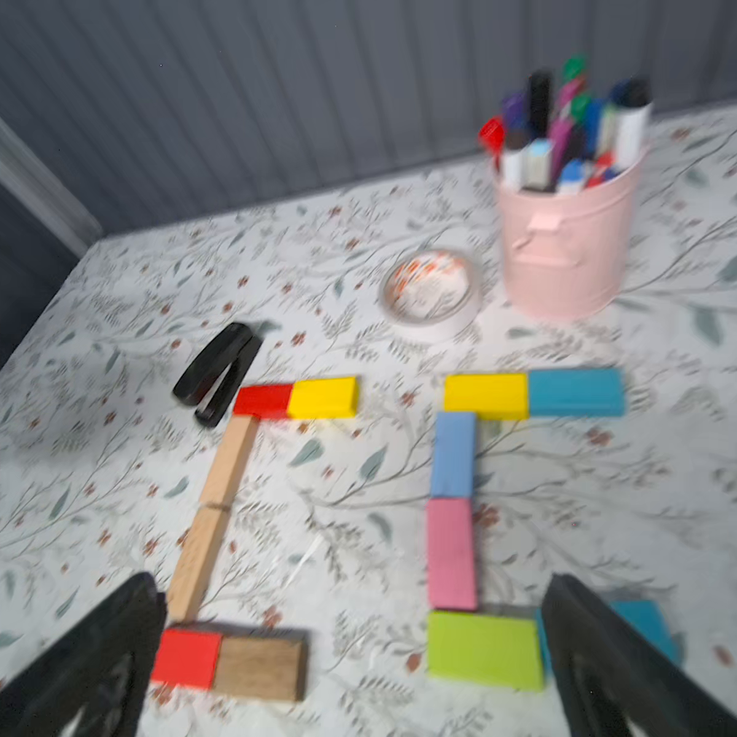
the stapler side-to-side offset from the gripper axis (inches; positive means right): -5.3
the stapler approach-axis distance ahead of gripper (inches): 11.5
